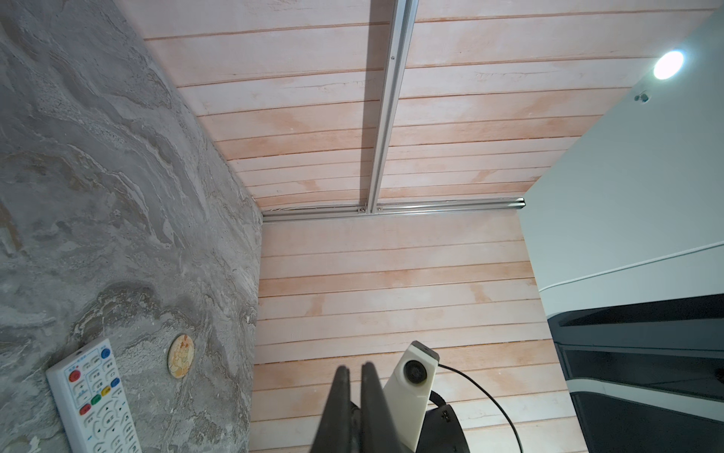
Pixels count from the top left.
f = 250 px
can u tell if the white remote control at <84, 379> is left or right of gripper

left

Determine the axial distance between the fingertips and the white remote control at <84, 379>. Give it in millimetres. Just the number.

96

